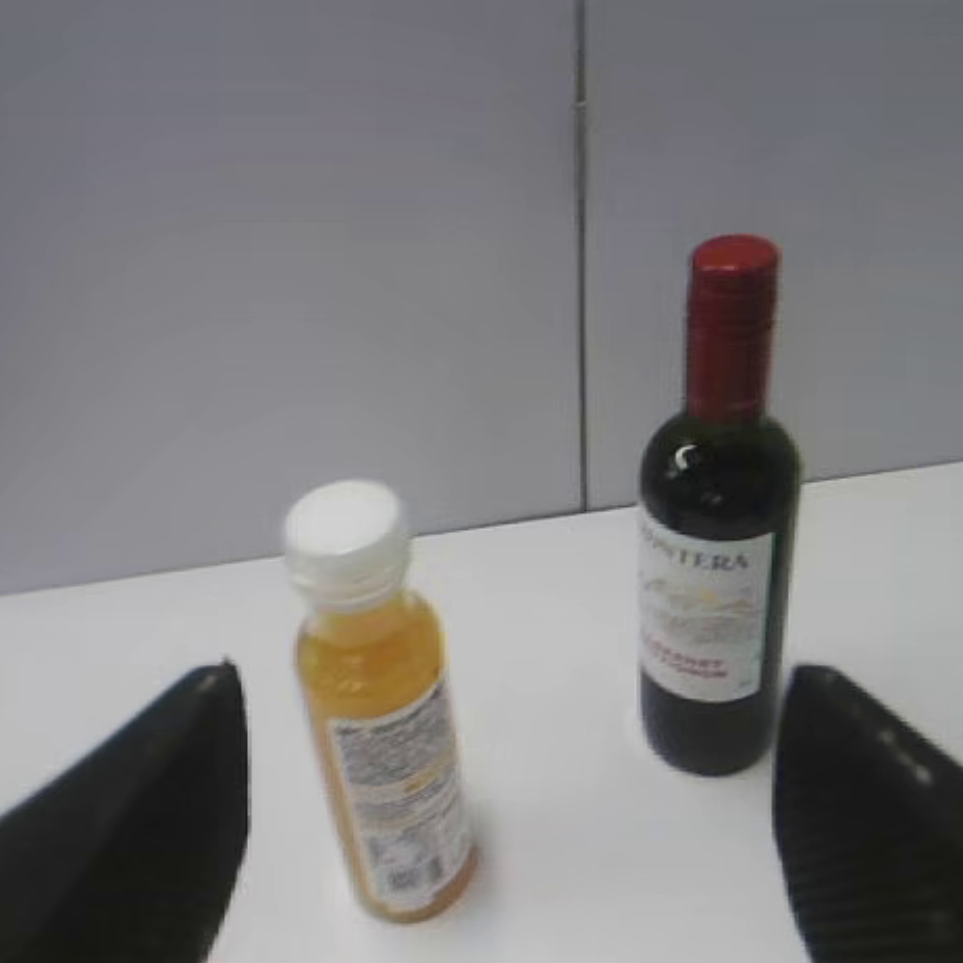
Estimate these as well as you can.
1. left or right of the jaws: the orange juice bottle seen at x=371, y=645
left
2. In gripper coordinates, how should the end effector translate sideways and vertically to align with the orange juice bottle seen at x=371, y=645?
0.039 m to the left; 0.083 m down
